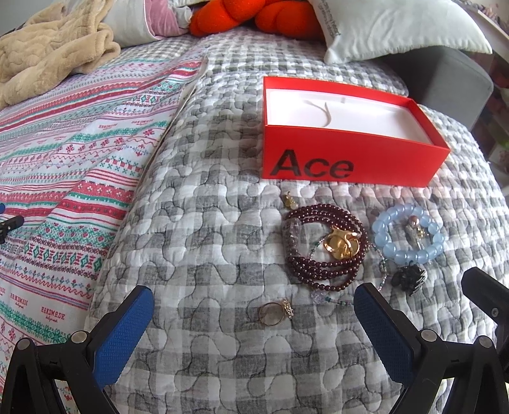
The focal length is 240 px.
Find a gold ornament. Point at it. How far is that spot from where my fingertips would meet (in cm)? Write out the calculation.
Where the fingertips would meet: at (254, 275), depth ≈ 13.1 cm
Gold ornament: at (339, 244), depth ≈ 16.7 cm
Forward = object depth − fingertip depth = 16.7 − 13.1 = 3.6 cm
Right of the fingertips ≈ 6.3 cm
Down from the fingertips ≈ -1.3 cm
Total distance = √(forward² + right² + down²) = √(3.6² + 6.3² + (-1.3)²) = 7.4 cm
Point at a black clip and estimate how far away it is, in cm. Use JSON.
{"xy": [409, 277], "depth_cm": 14.2}
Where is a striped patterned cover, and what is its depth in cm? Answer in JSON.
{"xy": [64, 166], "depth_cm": 29.2}
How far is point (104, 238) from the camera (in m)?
0.23
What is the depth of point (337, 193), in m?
0.20
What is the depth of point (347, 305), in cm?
14.5
